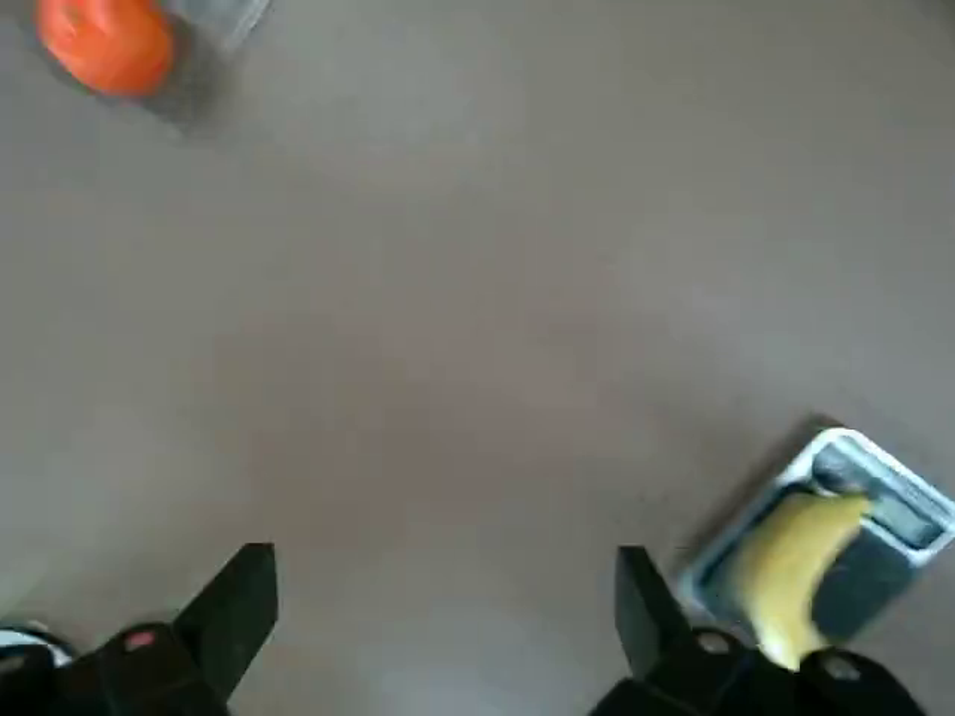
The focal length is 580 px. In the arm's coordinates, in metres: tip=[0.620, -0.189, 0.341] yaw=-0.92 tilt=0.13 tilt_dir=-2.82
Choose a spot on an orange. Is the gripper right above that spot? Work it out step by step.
Orange: pixel (103, 42)
Going straight down, the gripper lands at: (494, 324)
Offset right in the image ≈ -0.250 m
Offset up in the image ≈ 0.202 m
Image right, in the arm's axes = (cos(yaw), sin(yaw)) = (cos(-0.92), sin(-0.92)) = (0.606, -0.796)
Image up, in the arm's axes = (-sin(yaw), cos(yaw)) = (0.796, 0.606)
Move = offset right × image right + offset up × image up = -0.250 × (0.606, -0.796) + 0.202 × (0.796, 0.606) = (0.009, 0.321) m
Target = tip + move = (0.620, -0.189) + (0.009, 0.321) = (0.629, 0.132) m
Distance to move = √(0.009² + 0.321²) = 0.321 m
Lined up (within 0.02 m)? 0.321 ≥ 0.02, so no
